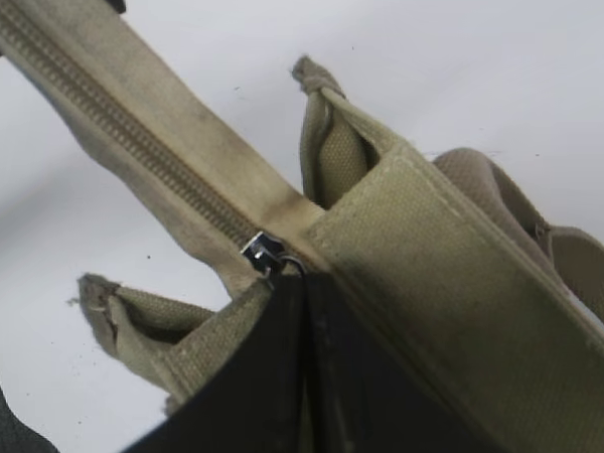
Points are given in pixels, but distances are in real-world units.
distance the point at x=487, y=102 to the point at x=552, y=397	0.242 m
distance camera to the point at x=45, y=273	0.359 m
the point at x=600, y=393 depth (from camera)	0.112 m
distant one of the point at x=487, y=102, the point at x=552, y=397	the point at x=487, y=102
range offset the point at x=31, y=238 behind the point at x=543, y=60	0.055 m
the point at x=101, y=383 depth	0.330 m
